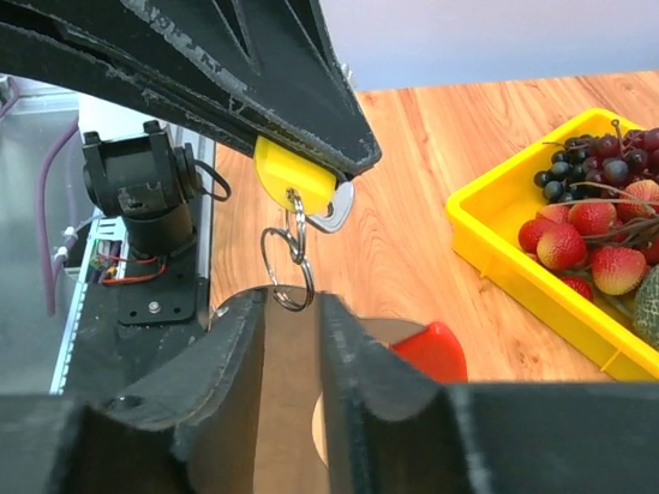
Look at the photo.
Input: Estimate how far from the lens pixel (406, 60) is. I need it in inches.
Output: approx. 28.8in
Input: Assess if the yellow key near (294, 175) is at a larger distance from the camera than pixel (534, 101). True or false?
Output: false
Input: In terms of depth, which comes first from the camera: pixel (135, 68) or pixel (244, 257)?
Output: pixel (135, 68)
Input: Which is the far one, pixel (233, 200) or pixel (617, 37)?
Output: pixel (617, 37)
